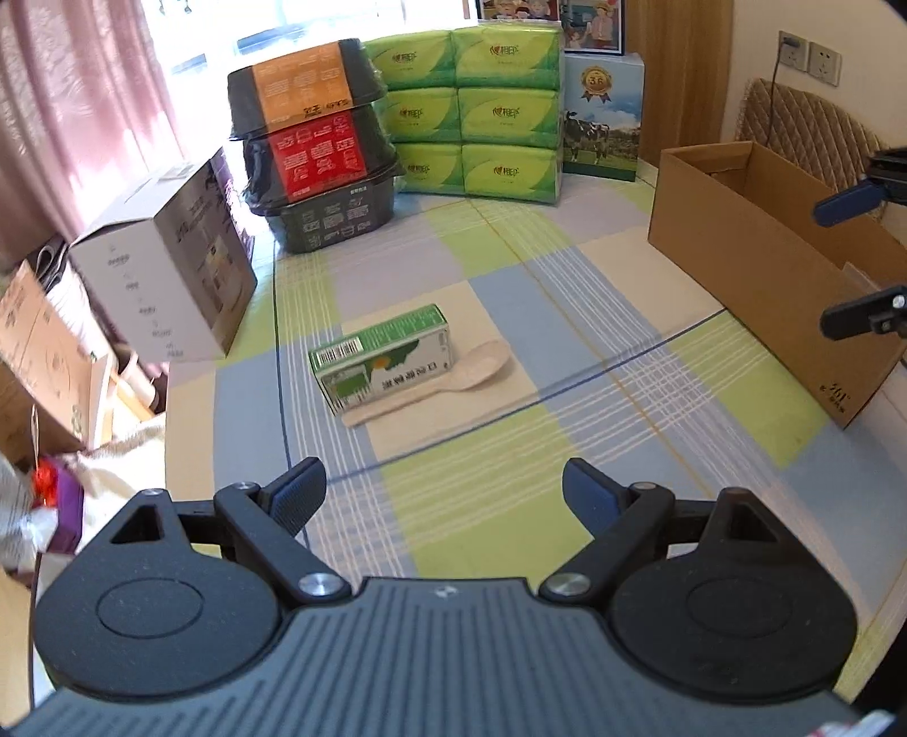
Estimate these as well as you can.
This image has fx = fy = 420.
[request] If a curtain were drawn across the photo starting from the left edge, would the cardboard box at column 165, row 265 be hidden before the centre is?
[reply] yes
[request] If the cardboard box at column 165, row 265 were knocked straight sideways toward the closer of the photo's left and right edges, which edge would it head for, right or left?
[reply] left
